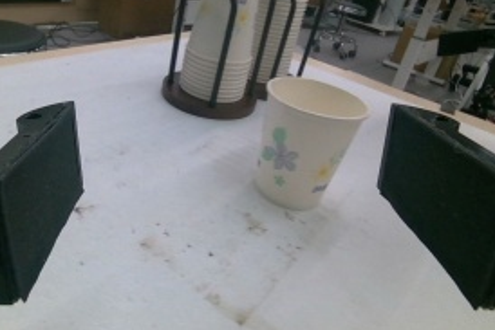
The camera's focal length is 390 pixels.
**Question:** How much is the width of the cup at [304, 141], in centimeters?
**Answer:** 5.9

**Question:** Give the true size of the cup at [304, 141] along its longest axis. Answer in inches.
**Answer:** 3.8

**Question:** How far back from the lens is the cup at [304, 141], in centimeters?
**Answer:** 25.8

